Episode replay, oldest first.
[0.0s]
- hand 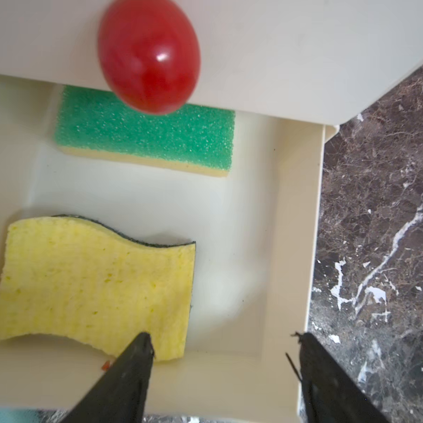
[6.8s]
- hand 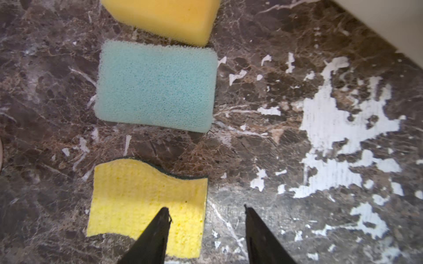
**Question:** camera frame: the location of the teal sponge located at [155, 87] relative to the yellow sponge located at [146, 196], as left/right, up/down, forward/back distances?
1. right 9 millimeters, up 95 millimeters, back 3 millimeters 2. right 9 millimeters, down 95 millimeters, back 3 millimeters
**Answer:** 1

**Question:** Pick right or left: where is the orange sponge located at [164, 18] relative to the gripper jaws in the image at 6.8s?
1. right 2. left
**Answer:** 2

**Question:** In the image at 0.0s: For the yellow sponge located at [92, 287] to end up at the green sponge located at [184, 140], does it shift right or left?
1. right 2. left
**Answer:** 1

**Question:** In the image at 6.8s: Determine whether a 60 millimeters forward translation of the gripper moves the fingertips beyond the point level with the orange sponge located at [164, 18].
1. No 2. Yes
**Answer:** 1

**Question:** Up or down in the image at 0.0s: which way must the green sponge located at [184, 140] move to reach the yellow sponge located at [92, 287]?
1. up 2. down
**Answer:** 2

